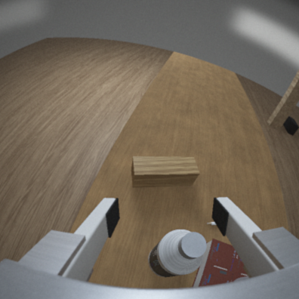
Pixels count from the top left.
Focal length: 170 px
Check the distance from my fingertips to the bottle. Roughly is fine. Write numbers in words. Seventy-six millimetres
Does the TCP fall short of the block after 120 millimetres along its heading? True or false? True
